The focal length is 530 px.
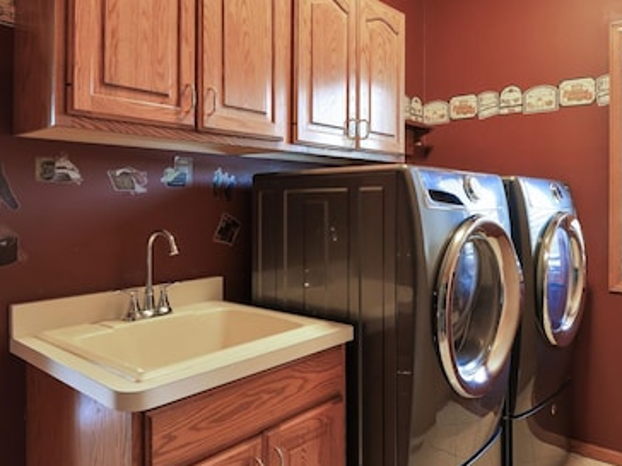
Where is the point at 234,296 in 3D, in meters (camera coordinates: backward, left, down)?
(-2.08, 0.29, 0.24)

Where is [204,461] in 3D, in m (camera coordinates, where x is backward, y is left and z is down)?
(-1.20, 0.23, 0.50)

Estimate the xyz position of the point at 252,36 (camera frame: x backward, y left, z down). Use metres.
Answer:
(-1.60, 0.18, -0.61)

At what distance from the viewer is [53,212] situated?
5.09 feet

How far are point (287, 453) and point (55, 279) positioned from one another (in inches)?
32.3

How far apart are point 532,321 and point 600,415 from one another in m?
0.85

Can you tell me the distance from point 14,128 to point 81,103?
12.7 inches

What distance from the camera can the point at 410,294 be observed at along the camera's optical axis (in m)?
1.47

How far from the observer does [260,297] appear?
1923mm

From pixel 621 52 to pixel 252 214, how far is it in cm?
184

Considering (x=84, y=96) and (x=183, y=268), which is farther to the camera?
(x=183, y=268)

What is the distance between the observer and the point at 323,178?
1680 mm

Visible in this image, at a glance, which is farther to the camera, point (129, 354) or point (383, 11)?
point (383, 11)

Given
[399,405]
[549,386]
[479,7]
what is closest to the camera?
[399,405]

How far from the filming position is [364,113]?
2.05m

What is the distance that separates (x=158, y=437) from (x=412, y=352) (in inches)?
27.6

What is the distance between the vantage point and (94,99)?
125 centimetres

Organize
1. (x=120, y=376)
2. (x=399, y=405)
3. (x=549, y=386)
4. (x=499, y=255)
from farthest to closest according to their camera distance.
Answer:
(x=549, y=386)
(x=499, y=255)
(x=399, y=405)
(x=120, y=376)

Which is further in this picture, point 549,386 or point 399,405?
point 549,386

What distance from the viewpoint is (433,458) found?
5.18 ft

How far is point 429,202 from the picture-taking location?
1.50m

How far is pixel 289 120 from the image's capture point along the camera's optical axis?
69.3 inches

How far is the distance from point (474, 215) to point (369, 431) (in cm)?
72
